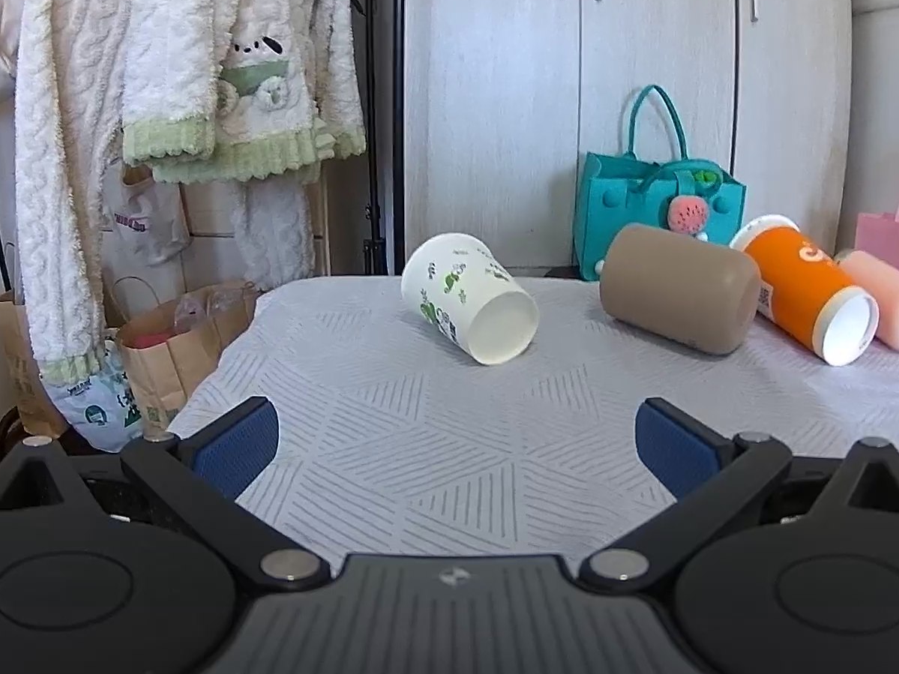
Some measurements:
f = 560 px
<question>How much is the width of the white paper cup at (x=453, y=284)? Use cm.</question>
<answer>~5.7cm</answer>
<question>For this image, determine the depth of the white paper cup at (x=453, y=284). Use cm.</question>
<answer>~34.8cm</answer>
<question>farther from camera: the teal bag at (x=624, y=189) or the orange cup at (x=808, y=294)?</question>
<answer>The teal bag</answer>
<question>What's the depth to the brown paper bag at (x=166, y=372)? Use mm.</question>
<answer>~876mm</answer>
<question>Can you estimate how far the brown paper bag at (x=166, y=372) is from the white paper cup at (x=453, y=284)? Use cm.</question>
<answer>~74.4cm</answer>
